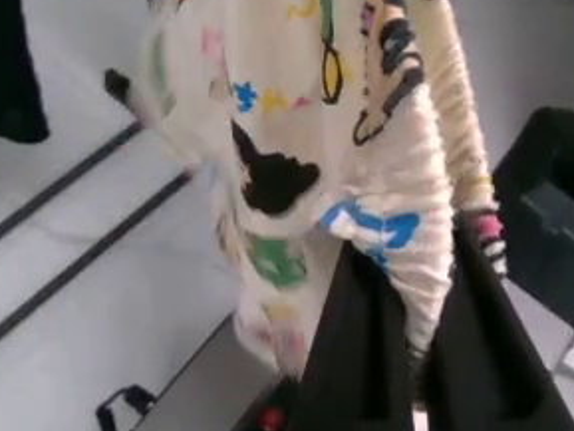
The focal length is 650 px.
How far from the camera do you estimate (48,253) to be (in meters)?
1.11

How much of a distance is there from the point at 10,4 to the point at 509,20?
1141mm

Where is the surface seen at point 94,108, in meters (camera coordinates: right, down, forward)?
(-0.358, -0.201, 1.258)

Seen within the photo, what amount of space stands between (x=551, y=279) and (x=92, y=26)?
1.09 meters

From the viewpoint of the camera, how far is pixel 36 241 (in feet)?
3.67

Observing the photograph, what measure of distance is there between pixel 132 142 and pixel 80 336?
37.6 cm

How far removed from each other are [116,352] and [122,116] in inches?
18.10

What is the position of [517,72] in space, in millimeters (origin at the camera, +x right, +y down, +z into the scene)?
(500, -310, 1371)

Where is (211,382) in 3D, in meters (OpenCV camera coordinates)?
(-0.087, 0.197, 0.765)

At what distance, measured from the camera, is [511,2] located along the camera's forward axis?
4.832 ft

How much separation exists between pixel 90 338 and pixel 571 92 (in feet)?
3.54

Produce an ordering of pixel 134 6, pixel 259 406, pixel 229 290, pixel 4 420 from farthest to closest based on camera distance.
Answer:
pixel 134 6
pixel 229 290
pixel 4 420
pixel 259 406

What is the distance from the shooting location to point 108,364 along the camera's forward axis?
1.02 meters

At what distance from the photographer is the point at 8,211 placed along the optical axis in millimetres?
1143

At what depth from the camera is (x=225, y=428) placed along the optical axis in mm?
741

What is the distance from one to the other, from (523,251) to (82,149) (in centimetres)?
87.3

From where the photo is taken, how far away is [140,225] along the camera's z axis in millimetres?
1141

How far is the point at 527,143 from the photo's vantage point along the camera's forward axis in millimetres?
639

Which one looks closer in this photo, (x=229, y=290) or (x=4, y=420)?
(x=4, y=420)

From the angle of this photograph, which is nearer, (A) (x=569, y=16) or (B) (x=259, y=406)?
(B) (x=259, y=406)

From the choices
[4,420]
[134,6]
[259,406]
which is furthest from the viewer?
[134,6]

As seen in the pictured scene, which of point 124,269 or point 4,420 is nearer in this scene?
point 4,420

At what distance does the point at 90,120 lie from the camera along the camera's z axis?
124.5cm
